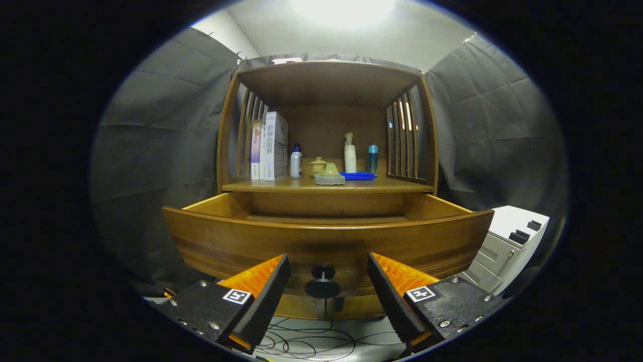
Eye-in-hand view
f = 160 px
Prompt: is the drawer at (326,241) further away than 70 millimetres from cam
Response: Yes.

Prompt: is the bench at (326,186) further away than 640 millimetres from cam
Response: No.

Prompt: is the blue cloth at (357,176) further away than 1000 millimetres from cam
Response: No.

